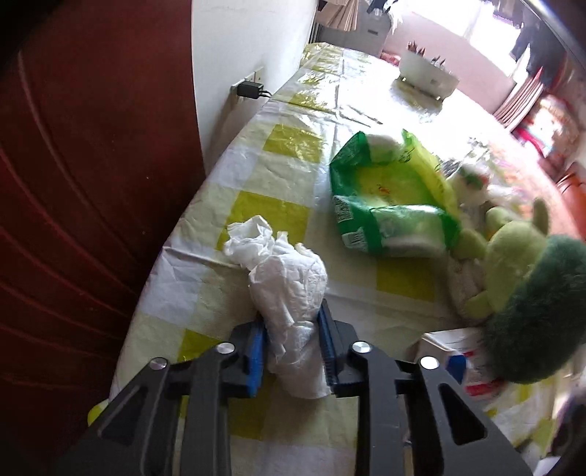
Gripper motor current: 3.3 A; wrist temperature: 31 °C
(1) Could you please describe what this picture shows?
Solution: A dark gripper is reaching towards a crumpled white plastic bag on a table with a checked cloth, with a green packet, a plush toy and other items nearby.
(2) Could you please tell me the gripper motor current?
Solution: The gripper motor current is 3.3 A.
(3) How far apart are the point at (277, 265) and the yellow-checked tablecloth at pixel (264, 205) in real space, point to point?
Solution: Roughly 7.4cm.
(4) What's the 3D distance the point at (163, 352) to the crumpled white plastic bag at pixel (285, 279)?
Solution: Roughly 8.5cm.
(5) What is the distance between the camera and the point at (445, 156)?
Solution: Roughly 28.5cm.
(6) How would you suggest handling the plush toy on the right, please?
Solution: It looks soft, so a gentle but secure grip around its body should work well.
(7) Judging by depth only, is the crumpled white plastic bag at pixel (285, 279) nearer to the viewer than the yellow-checked tablecloth at pixel (264, 205)?
Solution: Yep.
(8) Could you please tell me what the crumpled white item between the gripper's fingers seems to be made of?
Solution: It seems to be made of thin, soft plastic.
